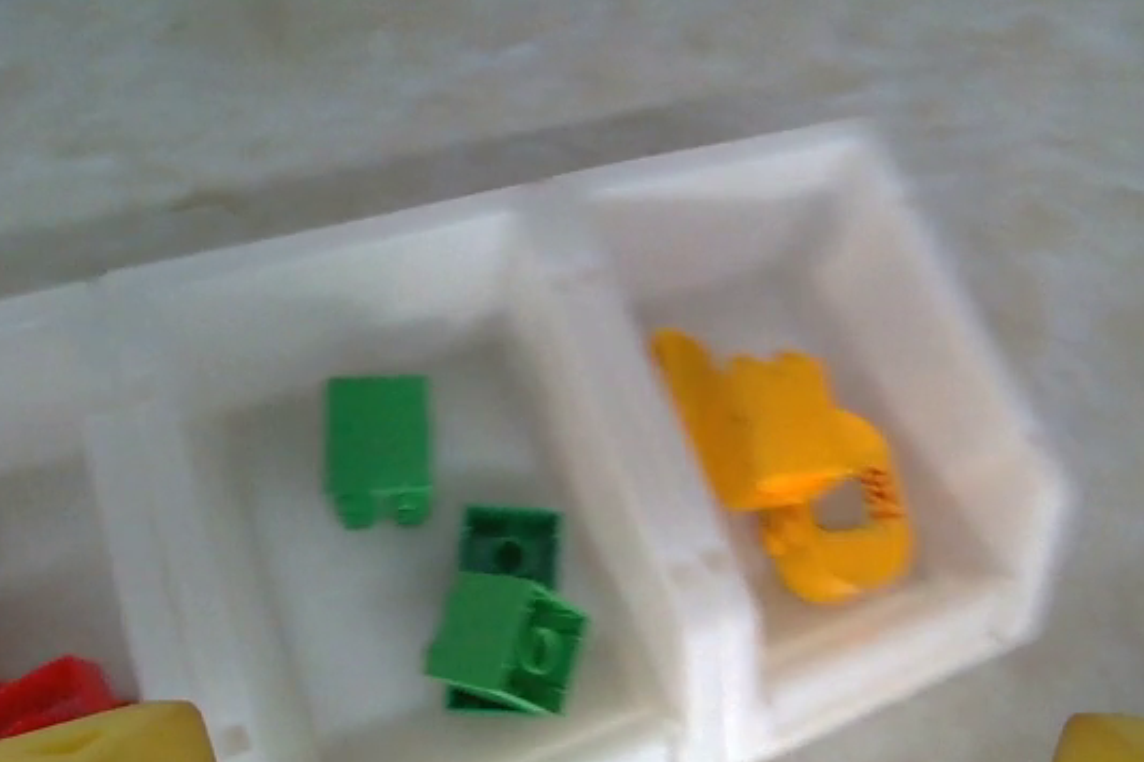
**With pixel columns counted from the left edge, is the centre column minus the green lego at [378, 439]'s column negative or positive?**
positive

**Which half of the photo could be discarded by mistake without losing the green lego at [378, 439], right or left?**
right

